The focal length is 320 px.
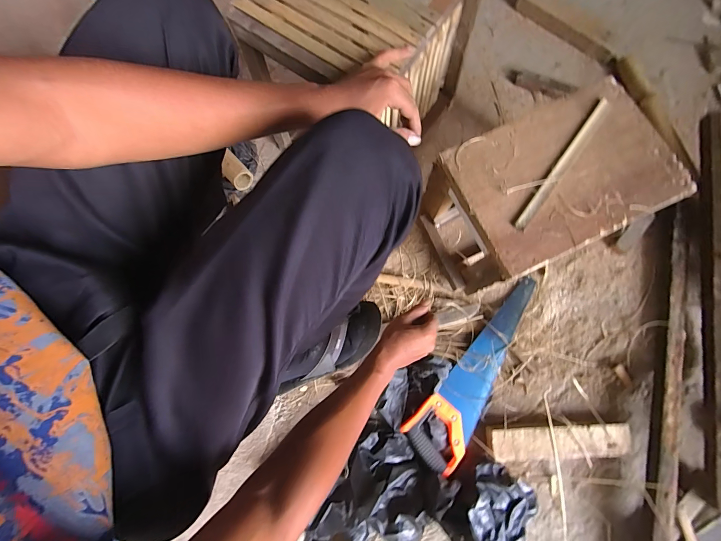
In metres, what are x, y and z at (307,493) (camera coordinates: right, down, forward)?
(-0.052, 0.220, 0.320)

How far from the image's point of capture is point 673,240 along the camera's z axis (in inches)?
26.16

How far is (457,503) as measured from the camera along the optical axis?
1.881 feet

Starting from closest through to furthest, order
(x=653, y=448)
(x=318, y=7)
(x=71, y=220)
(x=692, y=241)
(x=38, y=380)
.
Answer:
(x=38, y=380) → (x=71, y=220) → (x=318, y=7) → (x=653, y=448) → (x=692, y=241)

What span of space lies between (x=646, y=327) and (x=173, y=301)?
811mm

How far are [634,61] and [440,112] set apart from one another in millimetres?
483

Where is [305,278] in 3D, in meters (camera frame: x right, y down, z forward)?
(-0.048, 0.007, 0.281)

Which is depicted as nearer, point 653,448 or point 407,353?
point 407,353

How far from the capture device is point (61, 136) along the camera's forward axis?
0.237 meters

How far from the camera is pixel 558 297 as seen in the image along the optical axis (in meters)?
0.678

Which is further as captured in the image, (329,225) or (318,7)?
(318,7)

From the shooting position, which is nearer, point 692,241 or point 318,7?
point 318,7

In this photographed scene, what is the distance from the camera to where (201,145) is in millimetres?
318

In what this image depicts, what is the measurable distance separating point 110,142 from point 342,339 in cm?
46.6

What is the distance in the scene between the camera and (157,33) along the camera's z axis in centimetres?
33.8

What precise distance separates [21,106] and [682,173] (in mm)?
765

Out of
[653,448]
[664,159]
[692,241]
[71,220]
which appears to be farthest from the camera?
[692,241]

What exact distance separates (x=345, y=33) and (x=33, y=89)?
0.363m

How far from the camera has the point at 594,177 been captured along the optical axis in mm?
495

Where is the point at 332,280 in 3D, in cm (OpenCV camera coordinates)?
(-2.5, 0.9, 29.5)

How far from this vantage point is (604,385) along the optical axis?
65.9cm

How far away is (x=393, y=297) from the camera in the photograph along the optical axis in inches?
27.62

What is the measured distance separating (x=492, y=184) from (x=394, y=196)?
282 millimetres
